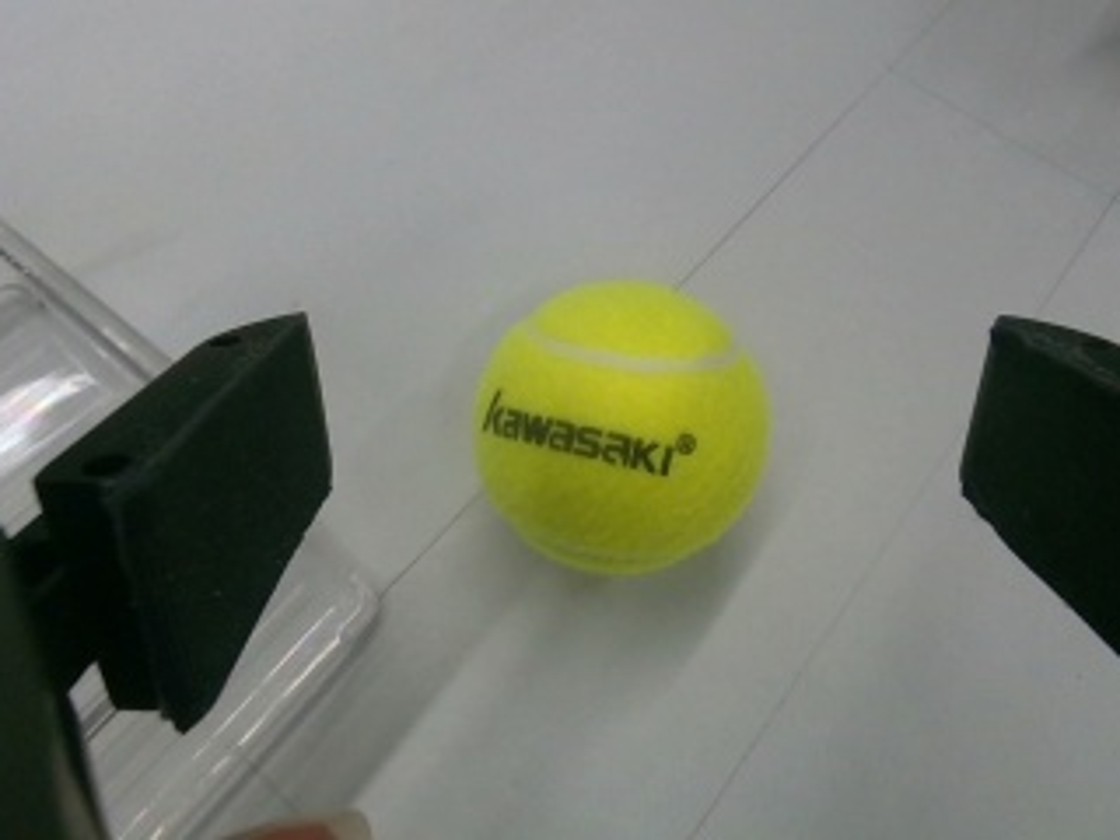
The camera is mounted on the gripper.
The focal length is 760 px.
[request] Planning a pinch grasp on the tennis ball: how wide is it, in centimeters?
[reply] 5.9 cm
